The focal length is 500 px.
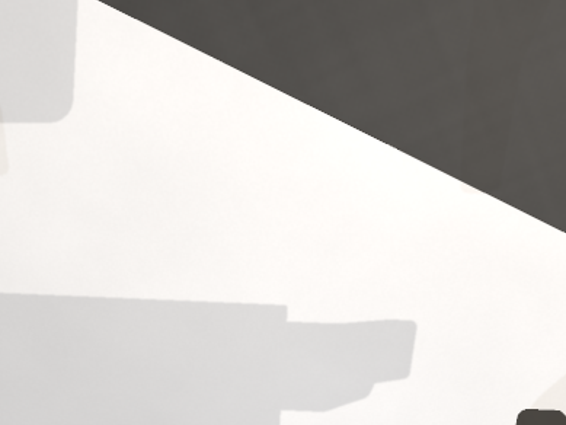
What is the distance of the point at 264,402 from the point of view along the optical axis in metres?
0.137

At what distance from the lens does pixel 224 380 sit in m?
0.135

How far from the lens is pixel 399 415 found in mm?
136

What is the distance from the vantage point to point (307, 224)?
12.1 cm

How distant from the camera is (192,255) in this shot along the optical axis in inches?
4.91

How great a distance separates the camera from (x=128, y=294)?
0.424 ft

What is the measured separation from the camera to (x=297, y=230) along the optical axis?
0.121 metres

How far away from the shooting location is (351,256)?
0.122 m

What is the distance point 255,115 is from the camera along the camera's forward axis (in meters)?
0.113
